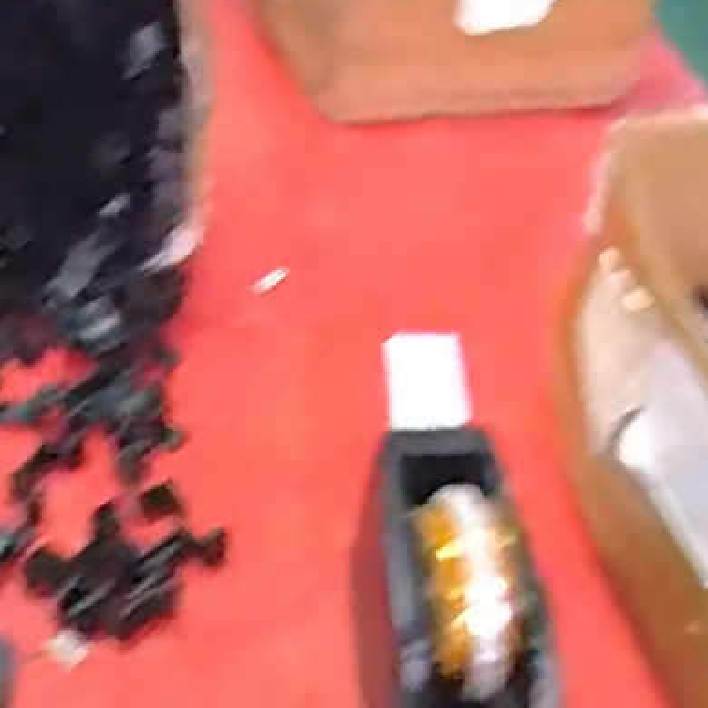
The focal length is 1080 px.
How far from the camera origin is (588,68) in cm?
96.8

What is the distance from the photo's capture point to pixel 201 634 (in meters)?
0.54

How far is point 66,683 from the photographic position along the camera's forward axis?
0.51 metres

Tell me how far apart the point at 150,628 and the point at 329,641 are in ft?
0.29

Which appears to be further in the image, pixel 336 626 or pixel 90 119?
pixel 90 119

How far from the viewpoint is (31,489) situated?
582 millimetres

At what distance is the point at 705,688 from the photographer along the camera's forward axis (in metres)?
0.47

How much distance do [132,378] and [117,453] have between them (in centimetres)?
5.3

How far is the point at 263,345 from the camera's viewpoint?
2.397ft

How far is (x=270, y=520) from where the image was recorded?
0.61m

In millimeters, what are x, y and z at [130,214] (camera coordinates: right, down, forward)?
(-147, -92, 709)

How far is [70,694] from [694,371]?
318mm

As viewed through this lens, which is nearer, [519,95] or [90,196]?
[90,196]

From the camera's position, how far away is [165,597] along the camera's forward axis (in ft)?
1.77

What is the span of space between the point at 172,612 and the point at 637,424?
24.7 centimetres

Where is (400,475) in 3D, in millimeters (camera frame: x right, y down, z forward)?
(22, 58, 518)

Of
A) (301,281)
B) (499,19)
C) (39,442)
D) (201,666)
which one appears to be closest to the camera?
(201,666)

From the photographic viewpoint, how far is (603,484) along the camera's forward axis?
21.37 inches

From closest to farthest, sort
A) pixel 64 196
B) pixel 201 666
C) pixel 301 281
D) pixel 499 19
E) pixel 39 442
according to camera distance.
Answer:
1. pixel 201 666
2. pixel 39 442
3. pixel 64 196
4. pixel 301 281
5. pixel 499 19

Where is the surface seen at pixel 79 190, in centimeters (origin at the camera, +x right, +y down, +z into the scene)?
(-18.1, -10.8, 71.0)

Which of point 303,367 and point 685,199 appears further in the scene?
point 303,367

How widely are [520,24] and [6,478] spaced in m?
0.59

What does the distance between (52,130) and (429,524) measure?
0.41 metres
